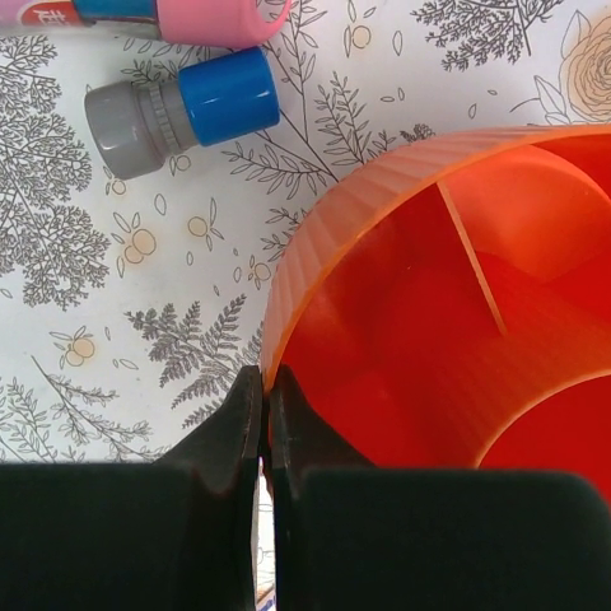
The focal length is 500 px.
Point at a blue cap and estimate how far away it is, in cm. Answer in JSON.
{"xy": [228, 92], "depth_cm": 16.8}
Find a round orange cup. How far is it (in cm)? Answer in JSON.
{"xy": [474, 304], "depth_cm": 17.3}
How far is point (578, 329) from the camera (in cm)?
14.9
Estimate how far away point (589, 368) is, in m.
0.133
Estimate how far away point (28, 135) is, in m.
0.196
